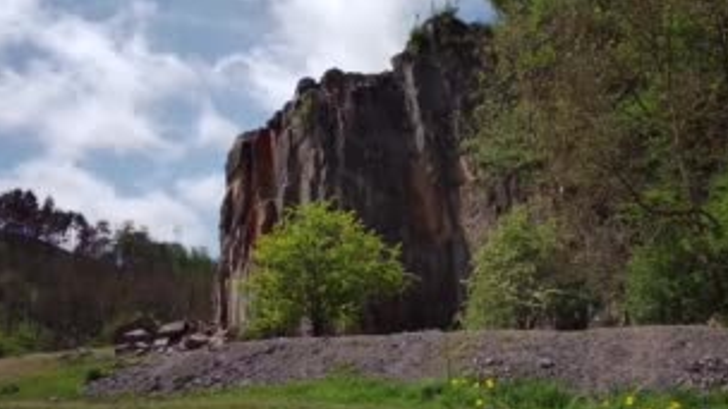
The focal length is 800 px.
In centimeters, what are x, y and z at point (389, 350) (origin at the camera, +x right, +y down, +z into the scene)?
(53, 290, 1641)

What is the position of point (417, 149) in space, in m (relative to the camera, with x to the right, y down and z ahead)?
(2.43, -2.48, 35.56)

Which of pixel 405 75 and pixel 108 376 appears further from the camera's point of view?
pixel 405 75

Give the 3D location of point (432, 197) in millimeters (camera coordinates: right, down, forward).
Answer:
(2996, -349, 34775)

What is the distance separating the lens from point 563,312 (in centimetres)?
2272

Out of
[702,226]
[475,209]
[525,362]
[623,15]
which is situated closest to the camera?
[525,362]

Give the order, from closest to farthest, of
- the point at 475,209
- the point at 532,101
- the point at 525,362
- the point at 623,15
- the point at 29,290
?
the point at 525,362, the point at 623,15, the point at 532,101, the point at 475,209, the point at 29,290

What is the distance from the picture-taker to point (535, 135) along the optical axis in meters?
25.1

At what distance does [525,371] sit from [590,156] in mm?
8387

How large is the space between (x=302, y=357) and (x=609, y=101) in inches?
415

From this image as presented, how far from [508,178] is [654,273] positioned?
11.9 m

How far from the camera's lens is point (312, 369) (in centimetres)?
1638

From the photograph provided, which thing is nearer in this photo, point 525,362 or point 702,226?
point 525,362

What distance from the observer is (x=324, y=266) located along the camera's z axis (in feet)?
82.3

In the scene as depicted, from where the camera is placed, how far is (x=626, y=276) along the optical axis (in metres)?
19.0

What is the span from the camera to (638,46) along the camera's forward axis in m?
20.7

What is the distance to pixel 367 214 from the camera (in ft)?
111

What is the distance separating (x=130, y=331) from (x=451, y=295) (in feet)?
43.7

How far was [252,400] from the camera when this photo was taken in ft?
45.6

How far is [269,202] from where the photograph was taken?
36842mm

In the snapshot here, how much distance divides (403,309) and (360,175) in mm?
5992

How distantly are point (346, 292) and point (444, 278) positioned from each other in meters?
9.45

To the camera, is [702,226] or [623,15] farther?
[623,15]
